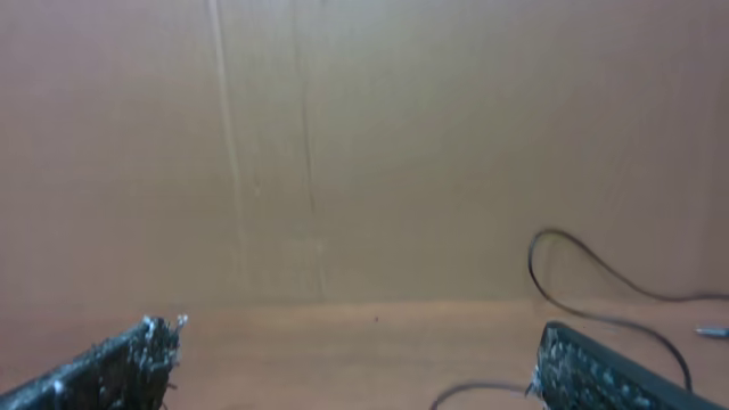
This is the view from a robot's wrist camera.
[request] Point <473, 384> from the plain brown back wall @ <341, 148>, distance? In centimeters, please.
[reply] I get 39.2 centimeters.
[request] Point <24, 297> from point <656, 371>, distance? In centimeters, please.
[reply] I get 110.4 centimeters.
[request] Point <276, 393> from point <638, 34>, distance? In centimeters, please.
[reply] I get 68.9 centimeters.
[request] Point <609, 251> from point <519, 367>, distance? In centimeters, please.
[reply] I get 27.3 centimeters.
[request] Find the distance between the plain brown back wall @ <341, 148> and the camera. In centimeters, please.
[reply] Approximately 61.7 centimeters.
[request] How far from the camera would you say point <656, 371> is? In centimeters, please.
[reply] About 41.8 centimeters from the camera.
